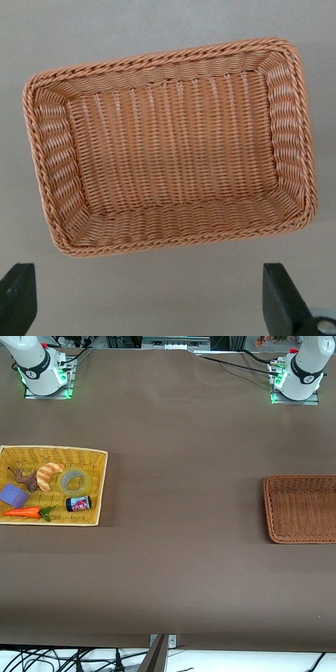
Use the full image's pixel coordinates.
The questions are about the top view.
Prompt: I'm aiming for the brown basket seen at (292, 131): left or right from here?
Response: right

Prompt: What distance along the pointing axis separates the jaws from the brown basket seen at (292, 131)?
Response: 32.1 centimetres more.

